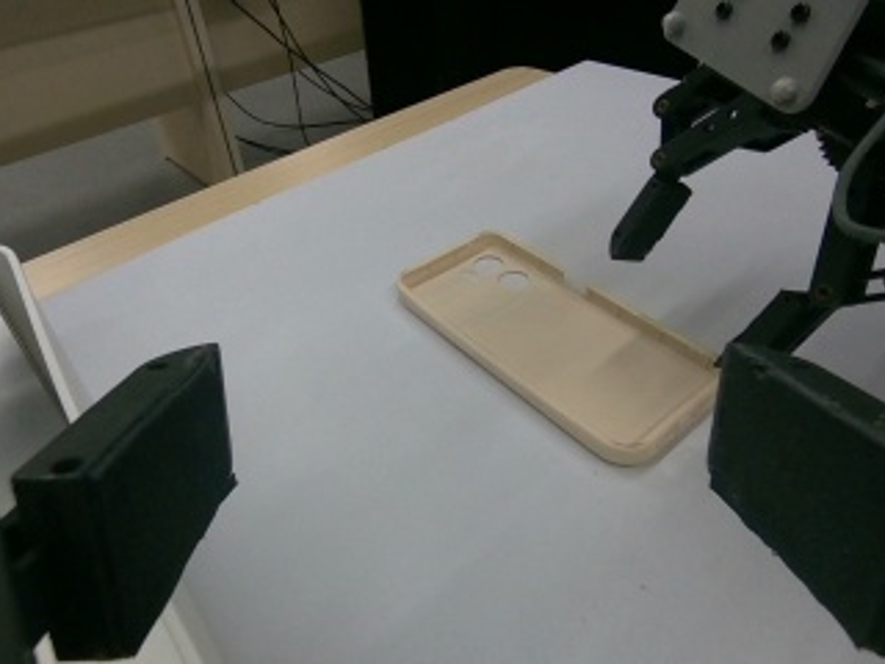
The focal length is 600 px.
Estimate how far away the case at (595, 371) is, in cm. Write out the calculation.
Actual size ≈ 17.5 cm
Edge pixels: (415, 268), (694, 428)
Size in the image = √((694 − 415)² + (428 − 268)²) = 322 px
Depth = focal length × actual size ÷ size in the image = 600 × 17.5 ÷ 322 = 32.6 cm
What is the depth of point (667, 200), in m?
0.263
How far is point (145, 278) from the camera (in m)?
0.383
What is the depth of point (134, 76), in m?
1.492
